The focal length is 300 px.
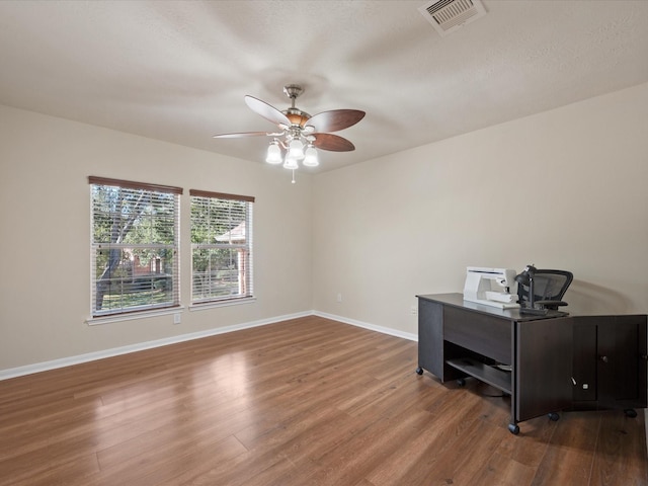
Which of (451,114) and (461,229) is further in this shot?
(461,229)

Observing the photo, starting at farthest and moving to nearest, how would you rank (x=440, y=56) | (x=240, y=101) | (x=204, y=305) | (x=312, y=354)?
(x=204, y=305) > (x=312, y=354) > (x=240, y=101) > (x=440, y=56)

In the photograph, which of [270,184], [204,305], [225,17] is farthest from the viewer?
[270,184]

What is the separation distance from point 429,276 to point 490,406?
1725mm

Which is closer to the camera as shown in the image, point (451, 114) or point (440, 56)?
point (440, 56)

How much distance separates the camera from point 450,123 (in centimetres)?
323

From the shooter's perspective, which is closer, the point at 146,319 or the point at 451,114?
the point at 451,114

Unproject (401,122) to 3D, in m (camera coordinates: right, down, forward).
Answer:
(0.83, -1.29, 3.21)

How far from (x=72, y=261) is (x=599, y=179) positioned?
5262 mm

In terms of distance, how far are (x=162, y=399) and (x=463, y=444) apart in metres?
2.29

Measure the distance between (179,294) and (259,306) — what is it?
4.07 ft

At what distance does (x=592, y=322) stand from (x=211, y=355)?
11.7 ft

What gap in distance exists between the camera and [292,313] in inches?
206

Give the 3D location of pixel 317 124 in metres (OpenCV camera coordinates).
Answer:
(-0.05, -0.93, 2.34)

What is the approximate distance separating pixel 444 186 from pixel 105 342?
4.42 meters

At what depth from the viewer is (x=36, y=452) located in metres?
1.85

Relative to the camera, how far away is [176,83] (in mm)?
2465

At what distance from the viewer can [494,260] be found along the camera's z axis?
3303mm

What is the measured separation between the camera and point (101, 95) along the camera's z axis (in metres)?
2.68

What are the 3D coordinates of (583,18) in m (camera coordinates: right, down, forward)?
(1.53, -1.32, 1.77)

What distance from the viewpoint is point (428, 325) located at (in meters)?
2.91

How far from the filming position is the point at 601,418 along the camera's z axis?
220 cm

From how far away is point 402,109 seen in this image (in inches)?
115
